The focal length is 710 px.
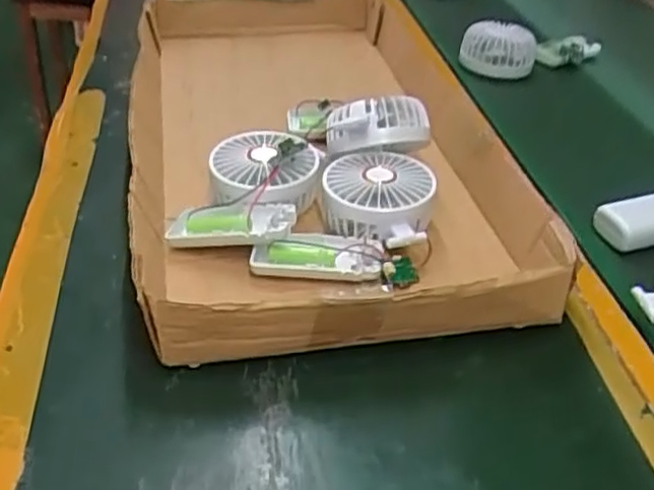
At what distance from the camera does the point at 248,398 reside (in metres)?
0.430

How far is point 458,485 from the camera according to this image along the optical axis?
381mm

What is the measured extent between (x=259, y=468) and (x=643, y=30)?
101.8 centimetres

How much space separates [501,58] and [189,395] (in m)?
0.603

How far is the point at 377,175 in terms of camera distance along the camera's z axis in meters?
0.549

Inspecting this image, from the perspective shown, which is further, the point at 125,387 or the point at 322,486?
the point at 125,387

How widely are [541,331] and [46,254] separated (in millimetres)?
361

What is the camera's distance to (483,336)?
48.2 cm

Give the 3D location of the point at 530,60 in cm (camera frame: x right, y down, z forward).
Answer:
(25.6, -23.3, 89.1)

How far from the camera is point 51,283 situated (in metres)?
0.499

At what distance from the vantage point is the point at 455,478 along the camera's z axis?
0.384 metres

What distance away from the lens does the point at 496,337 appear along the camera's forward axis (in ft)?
1.586

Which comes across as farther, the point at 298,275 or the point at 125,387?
the point at 298,275

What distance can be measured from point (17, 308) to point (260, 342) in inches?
6.77

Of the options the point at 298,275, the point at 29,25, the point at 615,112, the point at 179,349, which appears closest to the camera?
the point at 179,349

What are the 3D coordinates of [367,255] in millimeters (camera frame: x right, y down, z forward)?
(29, 7, 511)

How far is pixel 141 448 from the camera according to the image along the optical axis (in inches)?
15.64

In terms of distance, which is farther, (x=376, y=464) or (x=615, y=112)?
(x=615, y=112)

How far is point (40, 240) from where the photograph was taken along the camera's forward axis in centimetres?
54.3

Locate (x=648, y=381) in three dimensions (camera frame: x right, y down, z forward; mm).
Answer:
(202, 86, 445)

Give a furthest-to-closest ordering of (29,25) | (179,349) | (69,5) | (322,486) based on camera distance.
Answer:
1. (29,25)
2. (69,5)
3. (179,349)
4. (322,486)

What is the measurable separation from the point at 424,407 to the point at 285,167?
0.713 ft

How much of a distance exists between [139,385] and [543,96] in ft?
2.191
